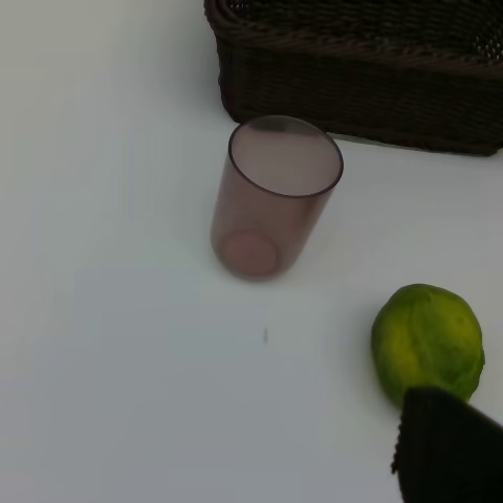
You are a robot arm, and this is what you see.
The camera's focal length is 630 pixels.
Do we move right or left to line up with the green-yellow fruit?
right
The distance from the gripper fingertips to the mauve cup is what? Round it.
0.25 meters
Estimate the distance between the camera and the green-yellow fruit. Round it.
0.36 meters
